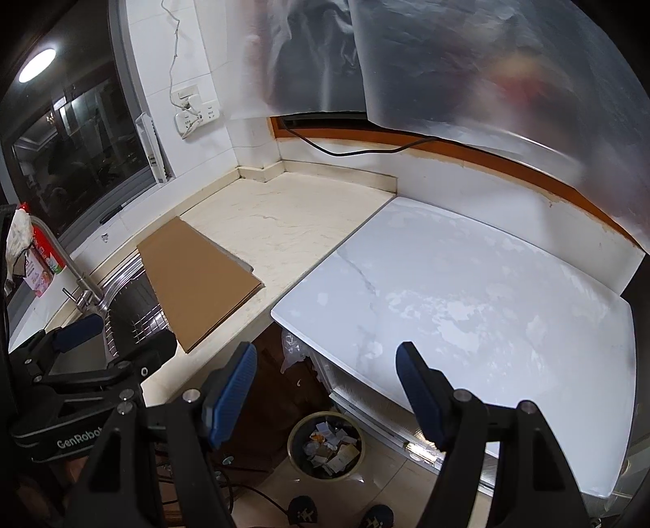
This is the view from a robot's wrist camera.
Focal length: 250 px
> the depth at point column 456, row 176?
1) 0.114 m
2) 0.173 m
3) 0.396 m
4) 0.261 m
3
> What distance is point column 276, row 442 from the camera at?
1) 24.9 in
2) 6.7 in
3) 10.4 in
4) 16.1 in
1
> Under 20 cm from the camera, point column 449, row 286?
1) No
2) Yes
1
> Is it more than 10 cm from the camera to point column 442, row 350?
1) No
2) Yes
2
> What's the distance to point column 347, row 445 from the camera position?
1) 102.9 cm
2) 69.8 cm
2
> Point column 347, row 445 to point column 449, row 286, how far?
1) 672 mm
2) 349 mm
1
